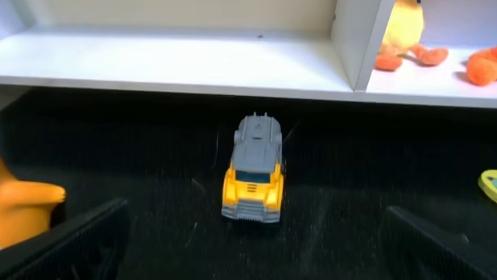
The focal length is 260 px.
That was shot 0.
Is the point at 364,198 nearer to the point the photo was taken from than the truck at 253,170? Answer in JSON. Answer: {"result": false}
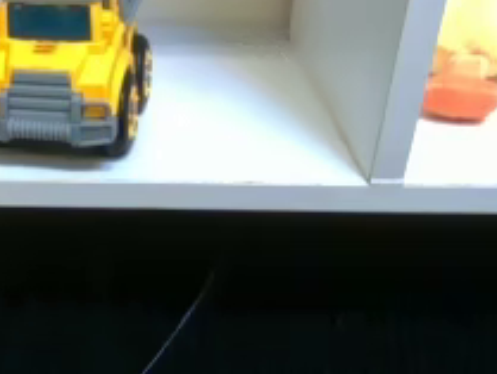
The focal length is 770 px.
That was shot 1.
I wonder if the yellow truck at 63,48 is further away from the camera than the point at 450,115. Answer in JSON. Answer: {"result": false}
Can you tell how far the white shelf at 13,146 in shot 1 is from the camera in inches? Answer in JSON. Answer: {"result_in": 12.2}
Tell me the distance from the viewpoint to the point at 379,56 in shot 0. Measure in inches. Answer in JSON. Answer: {"result_in": 12.7}
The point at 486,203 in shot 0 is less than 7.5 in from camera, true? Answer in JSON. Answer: {"result": false}
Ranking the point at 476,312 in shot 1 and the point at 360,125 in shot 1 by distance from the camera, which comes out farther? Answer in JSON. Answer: {"result": "point at 476,312 in shot 1"}
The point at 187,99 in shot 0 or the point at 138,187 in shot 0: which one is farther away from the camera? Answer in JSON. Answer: {"result": "point at 187,99 in shot 0"}
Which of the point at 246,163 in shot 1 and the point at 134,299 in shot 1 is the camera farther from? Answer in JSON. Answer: {"result": "point at 134,299 in shot 1"}
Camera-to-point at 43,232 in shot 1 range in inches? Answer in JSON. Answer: {"result_in": 16.7}
